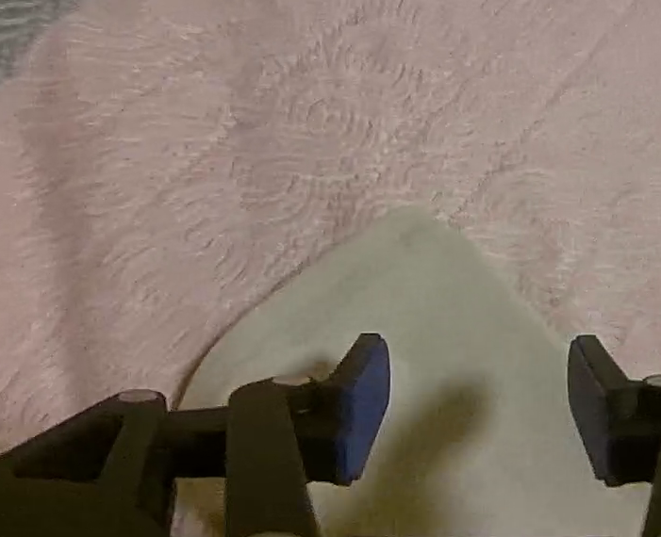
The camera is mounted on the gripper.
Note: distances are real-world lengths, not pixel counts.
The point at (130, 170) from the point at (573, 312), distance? 14.4 cm
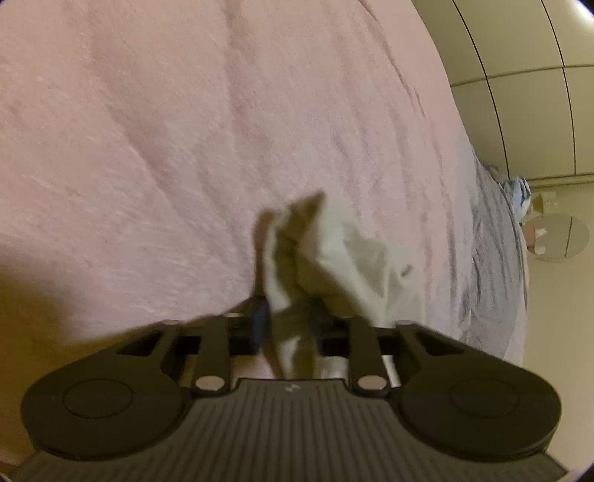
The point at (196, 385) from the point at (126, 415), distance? 2.1 cm
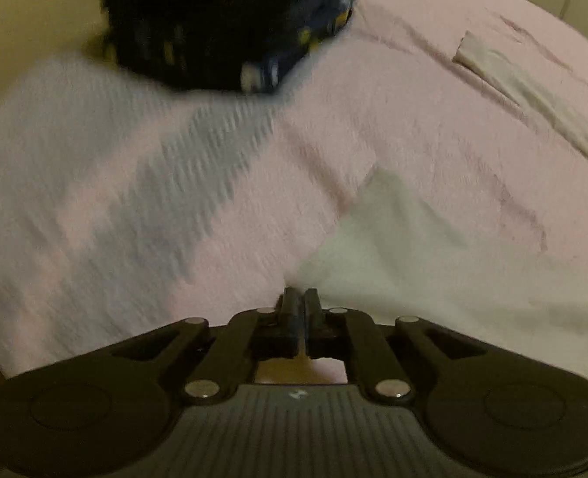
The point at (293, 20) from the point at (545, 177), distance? 29.4 cm
